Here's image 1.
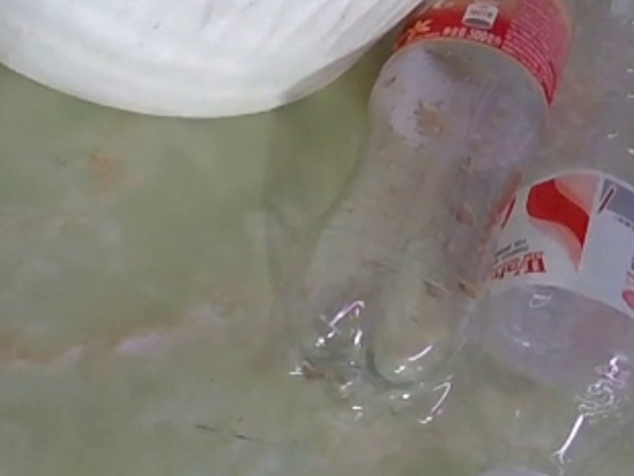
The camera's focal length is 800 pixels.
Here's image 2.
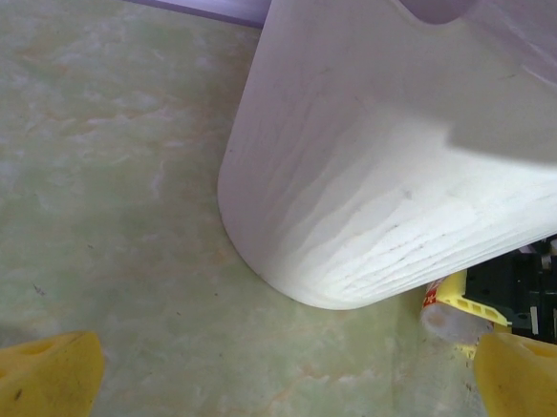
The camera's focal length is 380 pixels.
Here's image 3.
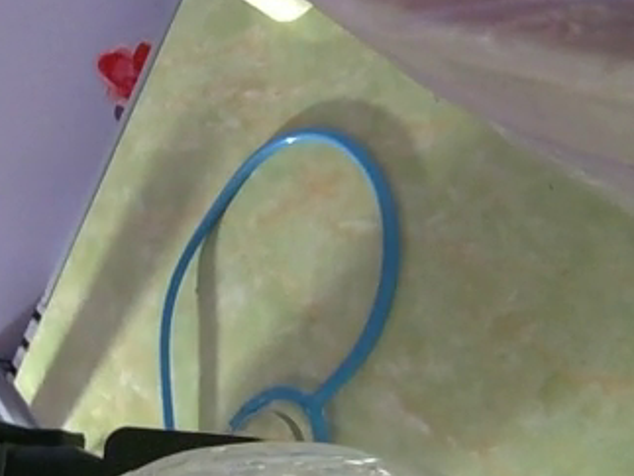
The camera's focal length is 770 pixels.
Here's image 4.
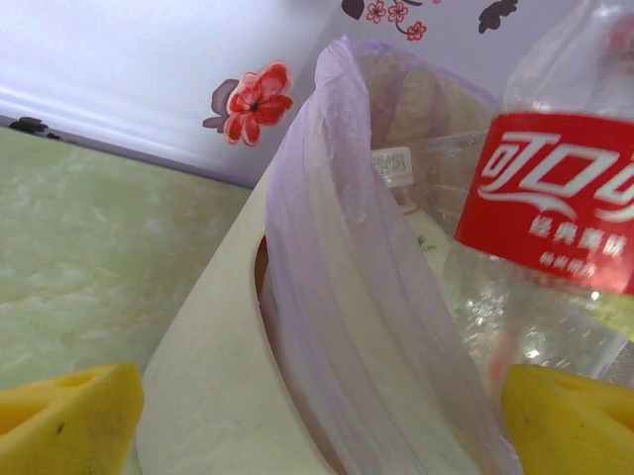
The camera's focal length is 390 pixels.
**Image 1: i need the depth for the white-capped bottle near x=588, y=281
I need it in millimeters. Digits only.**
244

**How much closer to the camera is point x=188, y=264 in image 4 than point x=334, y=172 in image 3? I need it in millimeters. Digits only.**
73

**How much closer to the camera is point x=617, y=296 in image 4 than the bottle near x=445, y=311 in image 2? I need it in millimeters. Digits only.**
213

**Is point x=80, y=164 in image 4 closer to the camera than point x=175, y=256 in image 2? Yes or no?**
No

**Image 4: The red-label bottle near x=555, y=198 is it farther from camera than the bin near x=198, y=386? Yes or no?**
No

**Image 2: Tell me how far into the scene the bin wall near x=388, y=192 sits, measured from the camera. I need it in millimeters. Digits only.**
184

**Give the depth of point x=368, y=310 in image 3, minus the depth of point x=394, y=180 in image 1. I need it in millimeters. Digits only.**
203

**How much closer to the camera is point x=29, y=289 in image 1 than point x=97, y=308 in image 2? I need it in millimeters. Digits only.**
40

